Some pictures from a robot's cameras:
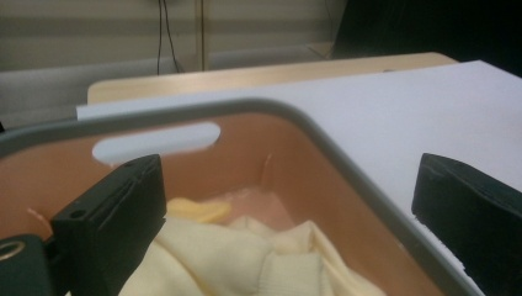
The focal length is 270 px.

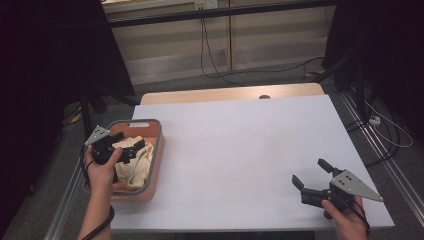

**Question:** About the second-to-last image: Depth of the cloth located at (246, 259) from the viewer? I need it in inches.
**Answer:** I'd estimate 5.2 inches.

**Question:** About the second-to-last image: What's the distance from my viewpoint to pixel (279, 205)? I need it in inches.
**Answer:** Maybe 9.1 inches.

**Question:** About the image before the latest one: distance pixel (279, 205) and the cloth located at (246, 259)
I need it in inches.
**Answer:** 4.0 inches or so.

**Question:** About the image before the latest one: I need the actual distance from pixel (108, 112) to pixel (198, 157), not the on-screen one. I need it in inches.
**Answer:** About 6.8 inches.

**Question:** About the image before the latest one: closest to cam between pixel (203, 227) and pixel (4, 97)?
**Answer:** Pixel (203, 227) is closer to the camera.

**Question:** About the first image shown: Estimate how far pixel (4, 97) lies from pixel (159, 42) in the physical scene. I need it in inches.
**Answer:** Straight line: 28.5 inches.

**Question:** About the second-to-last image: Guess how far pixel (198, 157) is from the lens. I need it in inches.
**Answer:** I'd say 8.1 inches.

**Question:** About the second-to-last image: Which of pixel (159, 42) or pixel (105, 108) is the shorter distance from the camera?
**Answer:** Pixel (105, 108) is closer to the camera.

